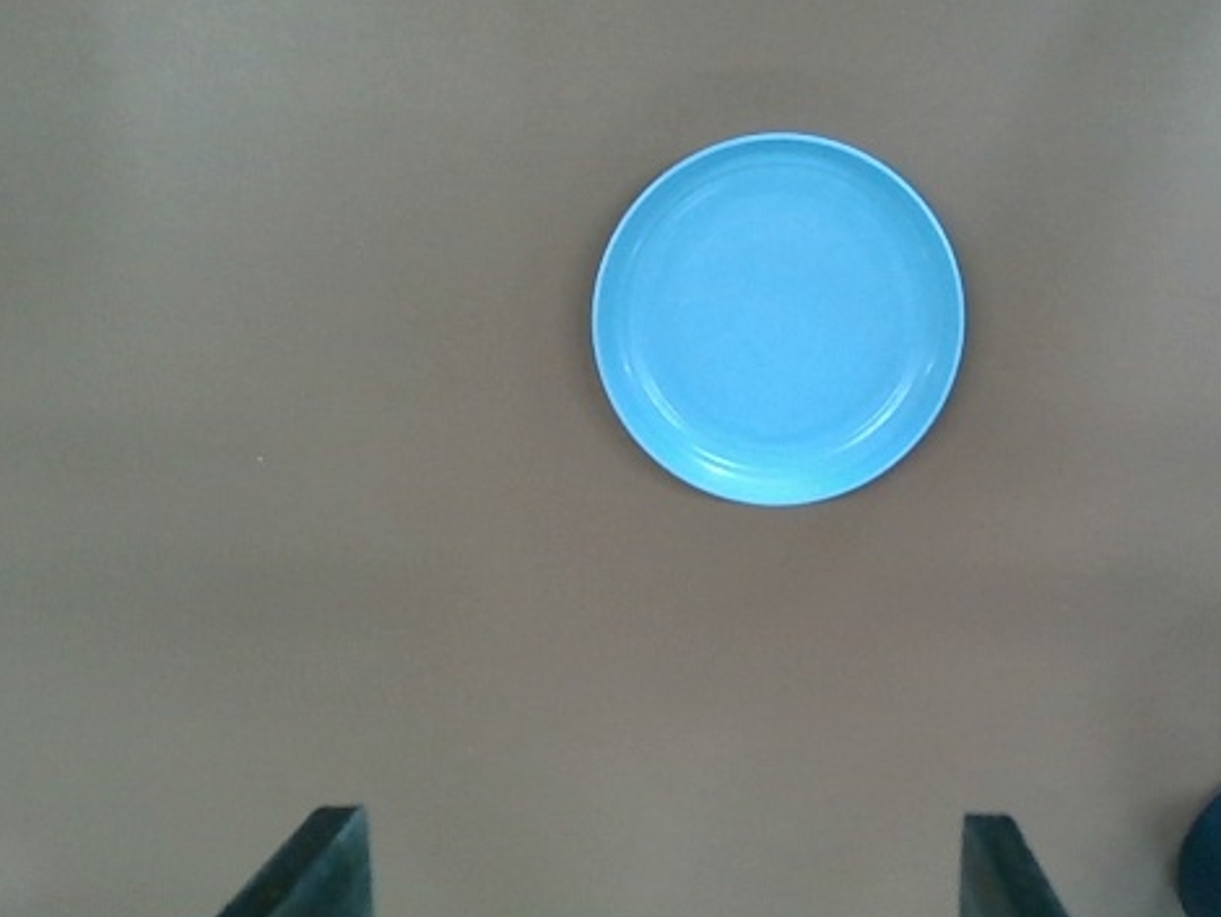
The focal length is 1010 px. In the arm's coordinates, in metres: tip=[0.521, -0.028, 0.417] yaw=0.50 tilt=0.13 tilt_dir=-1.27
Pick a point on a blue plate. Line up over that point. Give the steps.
Blue plate: pixel (778, 318)
Spot straight below the gripper: (734, 397)
Offset right in the picture ≈ 0.024 m
Offset up in the picture ≈ 0.045 m
Picture right, in the arm's axes = (cos(yaw), sin(yaw)) = (cos(0.50), sin(0.50)) = (0.878, 0.479)
Picture up, in the arm's axes = (-sin(yaw), cos(yaw)) = (-0.479, 0.878)
Move = offset right × picture right + offset up × picture up = 0.024 × (0.878, 0.479) + 0.045 × (-0.479, 0.878) = (0.000, 0.051) m
New position = tip + move = (0.521, -0.028) + (0.000, 0.051) = (0.521, 0.023) m
Length of the move = √(0.000² + 0.051²) = 0.051 m
Already lined up (within 0.02 m)? 0.051 ≥ 0.02, so no
